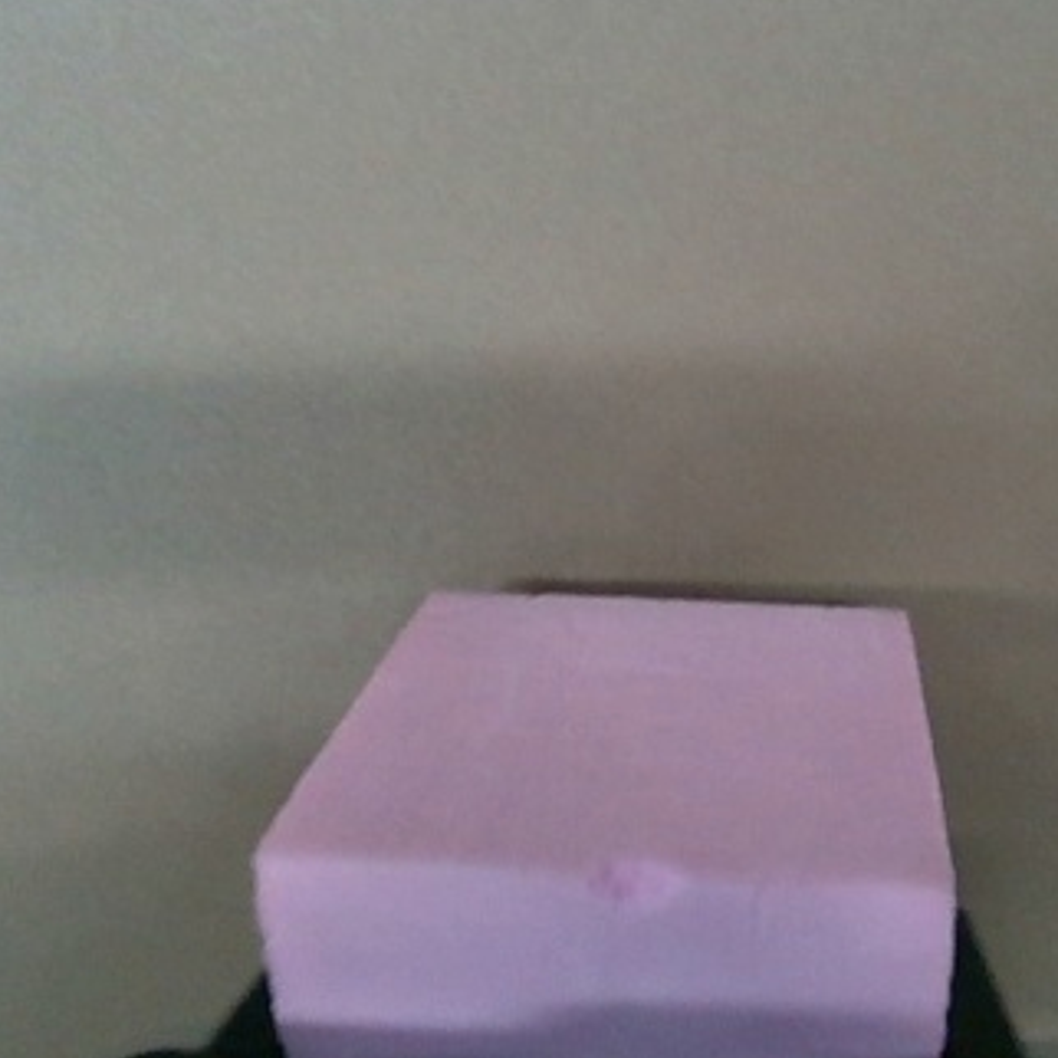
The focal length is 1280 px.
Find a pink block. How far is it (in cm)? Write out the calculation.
Location: (602, 882)
Edge pixels: (267, 939), (951, 939)
Apparent size = 951 - 267 = 684 px
True size ≈ 6.0 cm
Distance = focal length · true size / apparent size = 1280 · 6.0 / 684 = 11.2 cm
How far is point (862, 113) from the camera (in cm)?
15.5
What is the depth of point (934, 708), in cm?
18.2
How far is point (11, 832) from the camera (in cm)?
20.2
